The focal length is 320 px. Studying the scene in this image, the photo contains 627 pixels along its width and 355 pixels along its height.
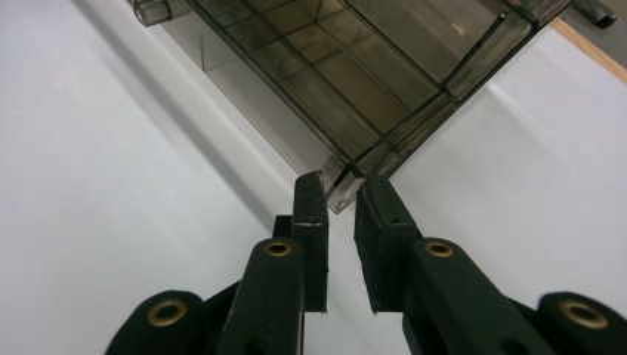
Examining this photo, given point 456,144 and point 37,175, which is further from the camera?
point 456,144

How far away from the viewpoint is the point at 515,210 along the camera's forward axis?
18.4 cm

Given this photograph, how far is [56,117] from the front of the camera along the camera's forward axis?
14.7cm

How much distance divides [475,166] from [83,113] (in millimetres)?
212

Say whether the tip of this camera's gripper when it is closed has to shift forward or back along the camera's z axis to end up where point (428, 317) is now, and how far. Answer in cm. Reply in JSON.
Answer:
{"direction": "back", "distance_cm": 4.9}

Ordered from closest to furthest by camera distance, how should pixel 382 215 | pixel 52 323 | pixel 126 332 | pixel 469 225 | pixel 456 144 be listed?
pixel 126 332 < pixel 382 215 < pixel 52 323 < pixel 469 225 < pixel 456 144

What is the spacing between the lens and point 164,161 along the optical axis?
0.15m

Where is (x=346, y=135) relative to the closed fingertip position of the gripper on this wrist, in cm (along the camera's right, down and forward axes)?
(1.0, -2.9, 6.3)

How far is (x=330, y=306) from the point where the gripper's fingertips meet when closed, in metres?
0.06

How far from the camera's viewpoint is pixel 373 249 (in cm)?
7.8

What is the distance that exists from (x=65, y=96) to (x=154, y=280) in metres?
0.10

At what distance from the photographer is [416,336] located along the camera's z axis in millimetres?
66

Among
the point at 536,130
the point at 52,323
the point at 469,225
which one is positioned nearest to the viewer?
the point at 52,323

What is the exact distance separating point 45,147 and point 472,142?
0.741ft

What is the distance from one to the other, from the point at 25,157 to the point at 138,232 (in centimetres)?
5.9

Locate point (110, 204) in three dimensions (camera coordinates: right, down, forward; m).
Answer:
(-0.086, 0.012, 0.136)

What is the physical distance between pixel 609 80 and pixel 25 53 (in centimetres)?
40.5

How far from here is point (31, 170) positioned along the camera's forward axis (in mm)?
135

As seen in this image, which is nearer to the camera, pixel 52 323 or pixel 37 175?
pixel 52 323

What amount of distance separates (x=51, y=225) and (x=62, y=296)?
29 millimetres

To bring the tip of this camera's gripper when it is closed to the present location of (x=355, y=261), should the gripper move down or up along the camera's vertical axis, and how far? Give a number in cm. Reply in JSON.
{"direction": "down", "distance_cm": 3.3}

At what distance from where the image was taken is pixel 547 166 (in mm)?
206

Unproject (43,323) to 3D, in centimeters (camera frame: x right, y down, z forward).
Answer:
(-9.6, 5.2, 11.4)

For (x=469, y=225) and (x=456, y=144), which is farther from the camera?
(x=456, y=144)

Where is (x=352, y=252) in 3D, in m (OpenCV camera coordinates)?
(0.019, 0.035, 0.150)

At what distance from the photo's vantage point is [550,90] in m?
0.24

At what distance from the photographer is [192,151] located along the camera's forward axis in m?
0.15
